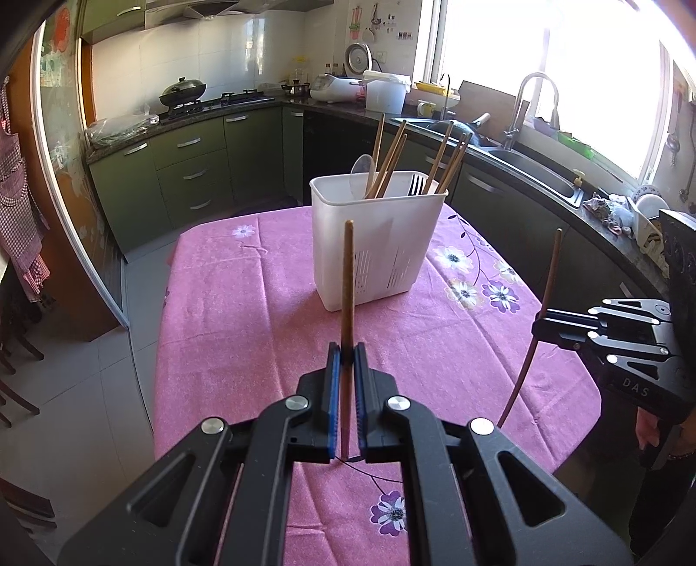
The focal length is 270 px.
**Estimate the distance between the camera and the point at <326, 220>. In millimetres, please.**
241

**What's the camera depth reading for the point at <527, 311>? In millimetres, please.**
362

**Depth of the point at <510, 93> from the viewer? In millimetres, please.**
917

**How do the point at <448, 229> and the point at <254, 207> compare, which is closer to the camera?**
point at <448, 229>

